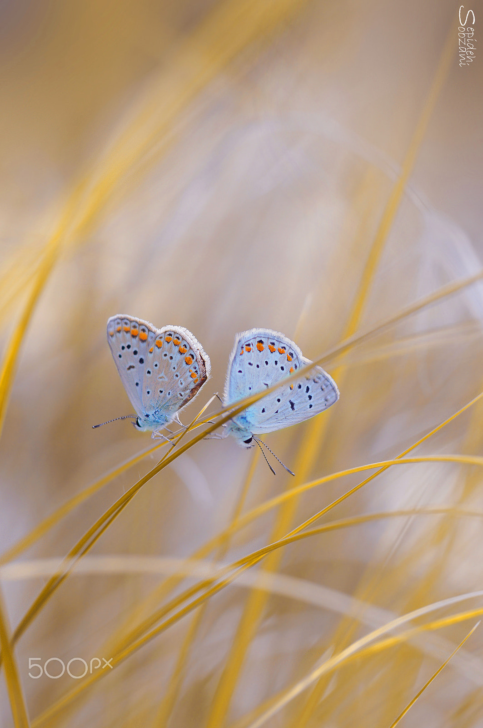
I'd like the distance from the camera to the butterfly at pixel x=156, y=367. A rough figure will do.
The camera is 3in from the butterfly at pixel x=156, y=367.
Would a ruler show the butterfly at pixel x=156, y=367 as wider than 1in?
no
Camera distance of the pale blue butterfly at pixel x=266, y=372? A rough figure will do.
Estimated at 3in.
